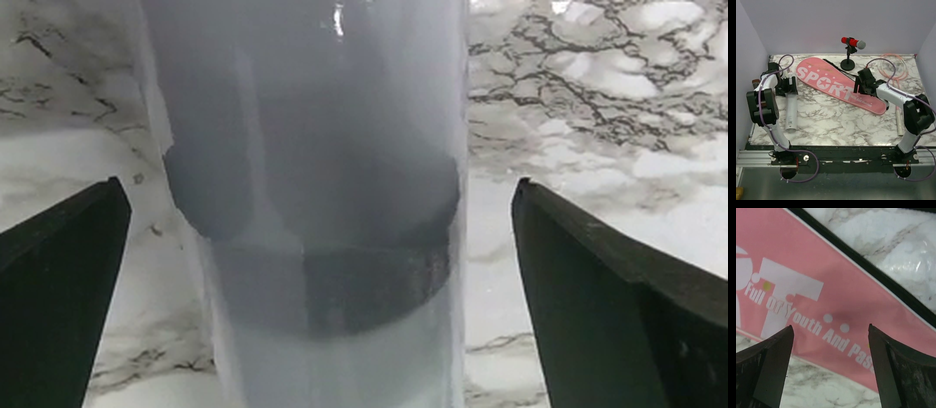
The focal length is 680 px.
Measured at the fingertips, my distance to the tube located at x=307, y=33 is 4.7 cm.
